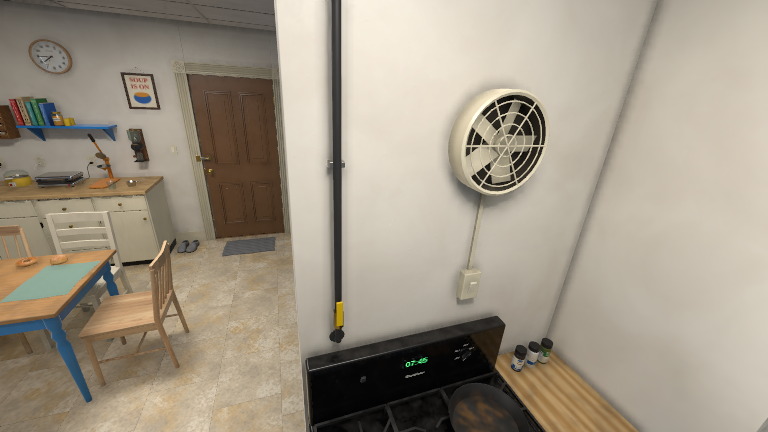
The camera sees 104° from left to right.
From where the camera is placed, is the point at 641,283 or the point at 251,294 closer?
the point at 641,283

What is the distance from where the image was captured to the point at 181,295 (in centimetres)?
300.4

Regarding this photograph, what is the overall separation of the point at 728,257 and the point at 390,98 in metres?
1.014

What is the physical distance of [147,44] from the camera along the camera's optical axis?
3145mm

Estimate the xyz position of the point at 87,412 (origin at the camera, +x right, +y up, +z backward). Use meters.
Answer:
(-1.889, -1.252, -1.914)

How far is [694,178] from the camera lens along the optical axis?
34.42 inches

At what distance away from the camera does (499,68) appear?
32.87 inches

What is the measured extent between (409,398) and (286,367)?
1538mm

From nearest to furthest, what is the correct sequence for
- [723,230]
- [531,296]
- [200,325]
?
[723,230] → [531,296] → [200,325]

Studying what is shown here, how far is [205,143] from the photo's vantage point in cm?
365.4

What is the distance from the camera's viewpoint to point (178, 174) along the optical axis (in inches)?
145.07

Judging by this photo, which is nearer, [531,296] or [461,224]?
[461,224]

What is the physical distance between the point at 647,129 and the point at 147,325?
9.409ft

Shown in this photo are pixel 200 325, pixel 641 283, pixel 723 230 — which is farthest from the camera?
pixel 200 325

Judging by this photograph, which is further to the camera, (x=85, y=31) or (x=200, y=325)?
(x=85, y=31)

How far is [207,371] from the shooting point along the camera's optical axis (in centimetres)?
223.0

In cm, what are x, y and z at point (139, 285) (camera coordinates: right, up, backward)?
(-253.5, -72.1, -311.5)

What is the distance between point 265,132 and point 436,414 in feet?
12.046

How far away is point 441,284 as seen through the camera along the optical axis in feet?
3.529

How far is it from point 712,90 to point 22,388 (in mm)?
3873

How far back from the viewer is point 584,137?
1034mm

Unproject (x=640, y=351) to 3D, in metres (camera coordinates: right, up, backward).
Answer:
(0.893, -0.472, -1.046)

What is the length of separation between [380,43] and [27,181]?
4329 mm
